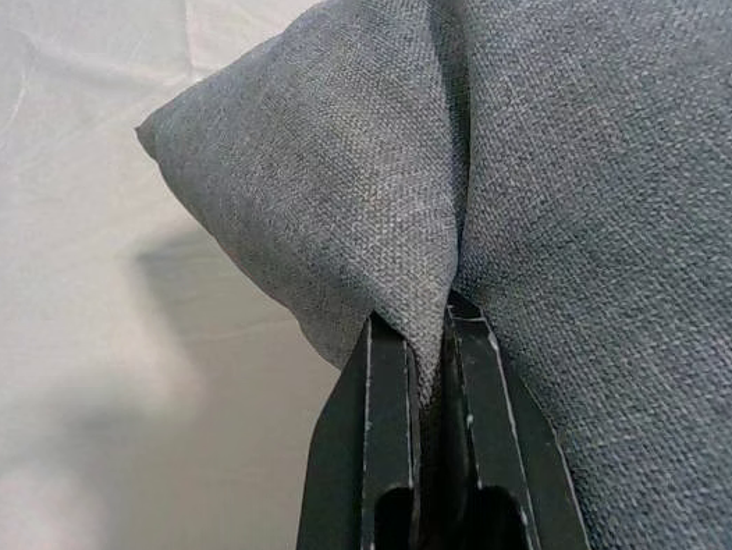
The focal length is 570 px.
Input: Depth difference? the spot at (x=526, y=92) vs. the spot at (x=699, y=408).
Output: Approx. 2.4 cm.
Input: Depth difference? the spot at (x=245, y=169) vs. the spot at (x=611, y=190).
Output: Approx. 4.2 cm.
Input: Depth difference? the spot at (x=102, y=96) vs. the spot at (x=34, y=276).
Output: Approx. 6.9 cm.
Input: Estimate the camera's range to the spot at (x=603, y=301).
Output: Approx. 8.3 cm.
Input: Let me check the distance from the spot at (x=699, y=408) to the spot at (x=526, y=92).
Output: Approx. 5.6 cm.
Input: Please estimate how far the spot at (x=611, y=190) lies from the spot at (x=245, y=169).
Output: Approx. 7.7 cm.
